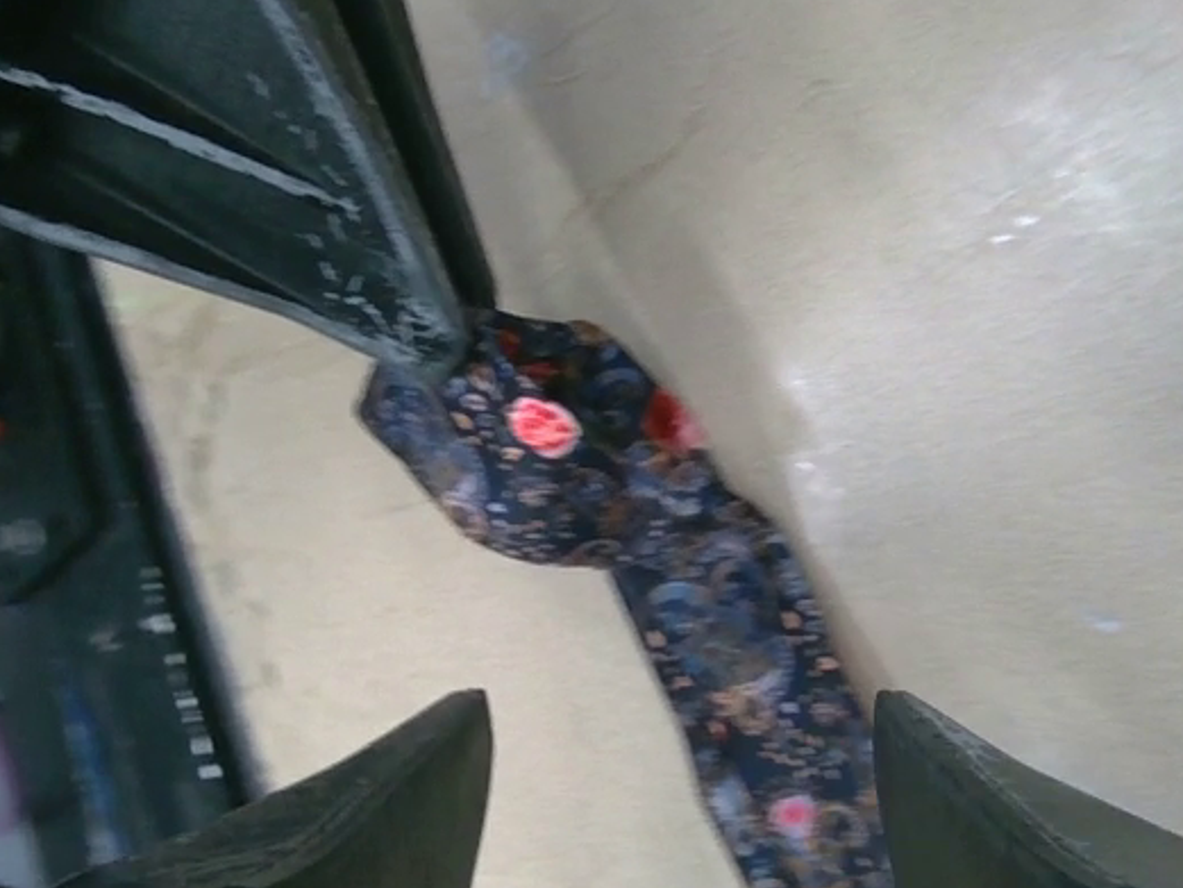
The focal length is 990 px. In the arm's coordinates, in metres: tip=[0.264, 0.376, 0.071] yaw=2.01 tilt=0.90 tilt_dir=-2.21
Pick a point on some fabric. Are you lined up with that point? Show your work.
Fabric: pixel (546, 444)
Going straight down, the gripper lands at: (827, 655)
Gap right in the picture ≈ -0.040 m
Gap up in the picture ≈ 0.042 m
Picture right, in the arm's axes = (cos(yaw), sin(yaw)) = (cos(2.01), sin(2.01)) = (-0.425, 0.905)
Picture up, in the arm's axes = (-sin(yaw), cos(yaw)) = (-0.905, -0.425)
Move = gap right × picture right + gap up × picture up = -0.040 × (-0.425, 0.905) + 0.042 × (-0.905, -0.425) = (-0.021, -0.054) m
Goal = tip + move = (0.264, 0.376) + (-0.021, -0.054) = (0.243, 0.322) m
Length of the move = √((-0.021)² + (-0.054)²) = 0.058 m
Lined up (within 0.02 m)? 0.058 ≥ 0.02, so no
